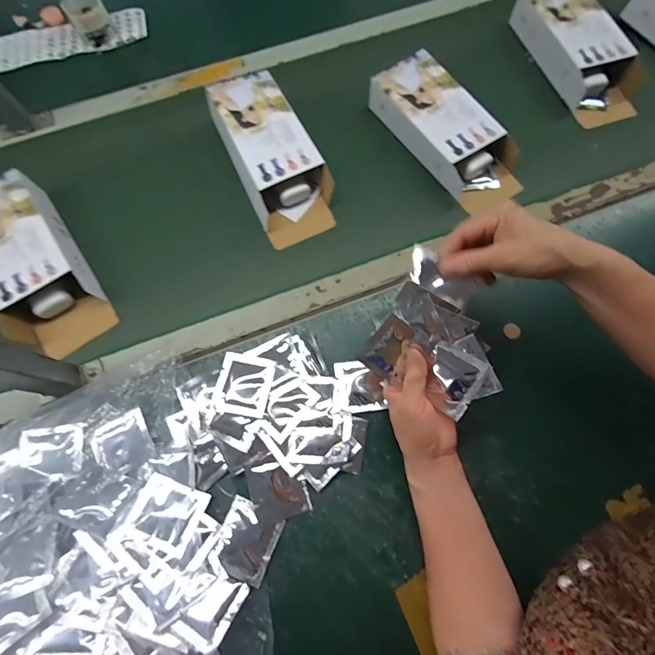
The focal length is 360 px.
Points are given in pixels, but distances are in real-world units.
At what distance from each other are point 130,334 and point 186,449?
265 mm

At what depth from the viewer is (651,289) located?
335 millimetres

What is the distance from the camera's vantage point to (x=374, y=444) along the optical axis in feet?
1.393

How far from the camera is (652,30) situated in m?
0.620

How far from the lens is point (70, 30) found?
0.642 meters

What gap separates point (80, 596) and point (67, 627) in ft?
0.074

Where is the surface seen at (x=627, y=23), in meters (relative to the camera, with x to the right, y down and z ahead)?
(0.537, -0.544, 0.642)

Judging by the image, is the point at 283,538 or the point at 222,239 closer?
the point at 283,538

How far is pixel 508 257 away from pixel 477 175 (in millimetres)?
280

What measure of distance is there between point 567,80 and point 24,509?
931mm

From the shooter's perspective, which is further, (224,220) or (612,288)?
(224,220)

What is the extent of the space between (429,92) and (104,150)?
51.4 centimetres

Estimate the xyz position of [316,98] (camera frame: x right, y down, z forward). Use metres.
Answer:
(-0.021, -0.452, 0.710)

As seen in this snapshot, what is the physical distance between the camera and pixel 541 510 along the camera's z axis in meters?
0.398

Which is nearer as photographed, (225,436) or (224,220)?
(225,436)

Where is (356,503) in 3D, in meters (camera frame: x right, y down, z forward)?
(0.033, 0.199, 0.406)

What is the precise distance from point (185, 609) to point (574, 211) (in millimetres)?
681

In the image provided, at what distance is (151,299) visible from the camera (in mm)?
614

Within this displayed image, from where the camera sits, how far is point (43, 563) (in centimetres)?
34.9

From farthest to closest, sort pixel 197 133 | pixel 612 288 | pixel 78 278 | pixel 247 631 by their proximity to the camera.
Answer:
pixel 197 133 → pixel 78 278 → pixel 247 631 → pixel 612 288

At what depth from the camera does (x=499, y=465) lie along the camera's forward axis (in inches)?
16.61

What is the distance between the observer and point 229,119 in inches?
19.85

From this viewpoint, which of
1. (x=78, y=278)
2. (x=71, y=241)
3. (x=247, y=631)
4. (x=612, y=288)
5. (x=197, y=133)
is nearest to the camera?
(x=612, y=288)
